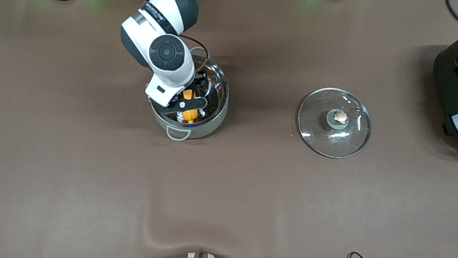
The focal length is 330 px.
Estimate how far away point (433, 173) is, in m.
1.028
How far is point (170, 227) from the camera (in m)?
0.987
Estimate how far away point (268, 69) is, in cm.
115.9
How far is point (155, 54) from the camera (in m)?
0.625
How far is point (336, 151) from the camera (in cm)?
105.5
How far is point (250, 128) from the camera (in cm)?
108.9
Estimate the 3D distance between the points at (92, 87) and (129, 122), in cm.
18.9
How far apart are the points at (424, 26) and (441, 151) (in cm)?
46.1
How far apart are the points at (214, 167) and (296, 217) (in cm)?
28.5
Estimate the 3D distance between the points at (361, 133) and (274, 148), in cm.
28.7
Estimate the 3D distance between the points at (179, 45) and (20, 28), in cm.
88.5
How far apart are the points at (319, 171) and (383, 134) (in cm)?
25.1
